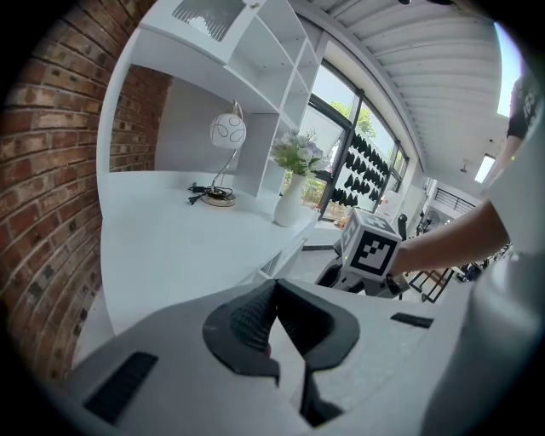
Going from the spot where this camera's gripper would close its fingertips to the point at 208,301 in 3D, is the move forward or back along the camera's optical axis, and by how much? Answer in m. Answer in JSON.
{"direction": "back", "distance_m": 0.048}

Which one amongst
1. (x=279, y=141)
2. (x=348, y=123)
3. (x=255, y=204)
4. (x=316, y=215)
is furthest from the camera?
(x=348, y=123)

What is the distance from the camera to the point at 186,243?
10.27 inches

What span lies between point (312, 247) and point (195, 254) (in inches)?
72.30

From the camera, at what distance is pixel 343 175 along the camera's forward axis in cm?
195.5

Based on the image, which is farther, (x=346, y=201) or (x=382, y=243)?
(x=346, y=201)

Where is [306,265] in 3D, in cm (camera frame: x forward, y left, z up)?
(158.1, -42.2, -62.3)

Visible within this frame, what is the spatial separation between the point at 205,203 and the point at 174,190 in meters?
0.197

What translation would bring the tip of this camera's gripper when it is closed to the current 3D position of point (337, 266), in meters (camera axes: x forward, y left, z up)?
(0.118, -0.115, -0.042)

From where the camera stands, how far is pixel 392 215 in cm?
198.0

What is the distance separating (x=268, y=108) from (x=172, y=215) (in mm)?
691

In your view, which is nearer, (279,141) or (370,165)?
(279,141)

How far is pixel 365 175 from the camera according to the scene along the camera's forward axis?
2.153 meters

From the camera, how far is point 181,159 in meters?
0.794

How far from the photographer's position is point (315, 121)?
1.448 m

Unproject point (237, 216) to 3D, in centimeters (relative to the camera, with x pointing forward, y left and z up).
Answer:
(46.3, 13.7, 0.2)

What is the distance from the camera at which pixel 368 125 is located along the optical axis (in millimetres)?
1728

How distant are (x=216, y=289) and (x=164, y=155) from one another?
106.8cm

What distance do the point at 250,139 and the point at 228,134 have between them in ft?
1.419

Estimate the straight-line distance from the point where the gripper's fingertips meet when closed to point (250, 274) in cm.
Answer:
16.3

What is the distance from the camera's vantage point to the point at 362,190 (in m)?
2.279

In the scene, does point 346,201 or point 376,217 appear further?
point 346,201

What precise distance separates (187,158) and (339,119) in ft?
6.266

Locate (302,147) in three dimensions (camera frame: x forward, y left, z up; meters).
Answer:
(0.337, -0.081, 0.199)

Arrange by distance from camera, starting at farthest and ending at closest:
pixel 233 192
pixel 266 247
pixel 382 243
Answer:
pixel 233 192
pixel 266 247
pixel 382 243

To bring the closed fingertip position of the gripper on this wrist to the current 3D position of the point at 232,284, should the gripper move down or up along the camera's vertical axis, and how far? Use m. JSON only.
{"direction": "down", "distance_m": 0.068}

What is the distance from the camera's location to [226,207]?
1.675 feet
